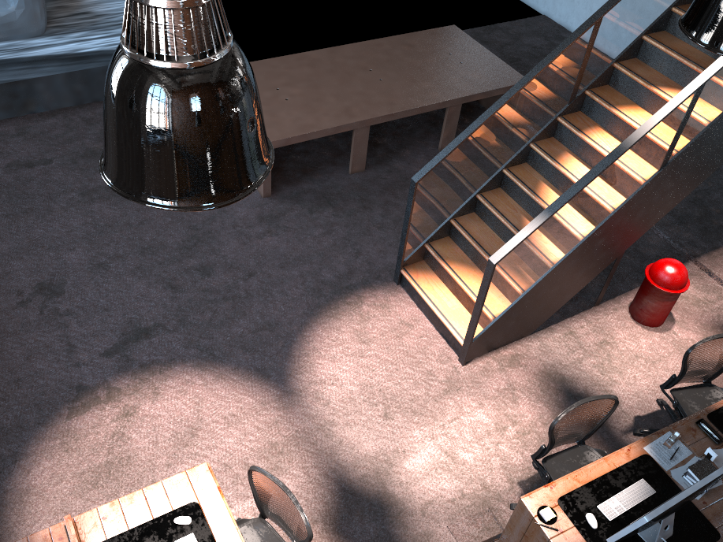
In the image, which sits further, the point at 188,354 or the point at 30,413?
the point at 188,354

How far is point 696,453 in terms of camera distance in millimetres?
5030

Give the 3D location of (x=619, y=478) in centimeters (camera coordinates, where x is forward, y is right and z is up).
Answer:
(481, 176, -142)

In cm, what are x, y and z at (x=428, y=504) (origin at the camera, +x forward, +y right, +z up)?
(534, 51, -178)

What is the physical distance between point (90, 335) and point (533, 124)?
175 inches

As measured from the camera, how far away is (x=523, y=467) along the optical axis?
18.6ft

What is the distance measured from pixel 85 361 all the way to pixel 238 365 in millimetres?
1307

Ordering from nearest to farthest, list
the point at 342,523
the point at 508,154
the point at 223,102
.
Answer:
the point at 223,102 < the point at 342,523 < the point at 508,154

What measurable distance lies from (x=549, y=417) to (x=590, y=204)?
1.85 m

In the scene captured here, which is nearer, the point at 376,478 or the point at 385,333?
the point at 376,478

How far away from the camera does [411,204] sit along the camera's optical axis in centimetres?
630

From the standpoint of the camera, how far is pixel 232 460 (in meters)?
5.45

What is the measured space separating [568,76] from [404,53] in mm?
3184

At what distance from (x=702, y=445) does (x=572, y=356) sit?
1.62 metres

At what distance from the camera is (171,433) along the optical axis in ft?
18.3

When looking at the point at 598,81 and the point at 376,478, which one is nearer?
the point at 376,478

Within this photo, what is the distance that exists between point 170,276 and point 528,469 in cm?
375

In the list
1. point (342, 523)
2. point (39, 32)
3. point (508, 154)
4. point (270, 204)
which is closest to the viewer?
point (342, 523)

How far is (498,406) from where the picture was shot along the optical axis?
606 centimetres

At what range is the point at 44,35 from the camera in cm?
905

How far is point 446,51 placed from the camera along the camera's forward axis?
30.0 ft

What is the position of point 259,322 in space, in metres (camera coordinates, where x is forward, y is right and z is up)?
(6.49, -0.95, -0.48)

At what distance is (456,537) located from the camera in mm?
5157
